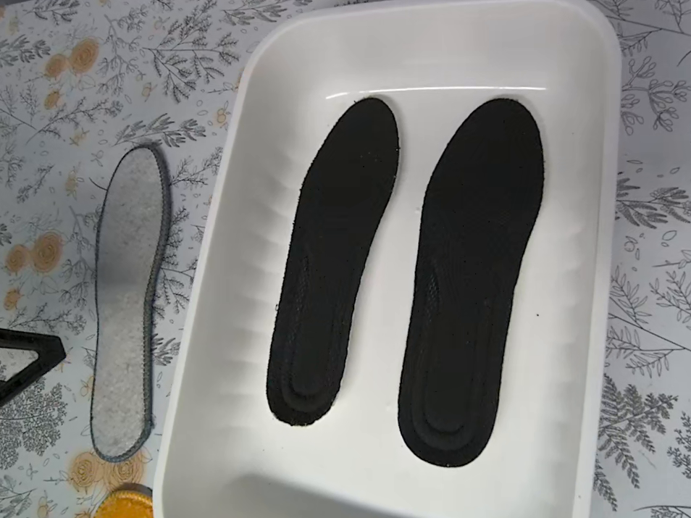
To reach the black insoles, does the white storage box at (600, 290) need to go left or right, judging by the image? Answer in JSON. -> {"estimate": "left"}
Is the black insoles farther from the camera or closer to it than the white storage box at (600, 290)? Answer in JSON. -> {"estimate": "farther"}
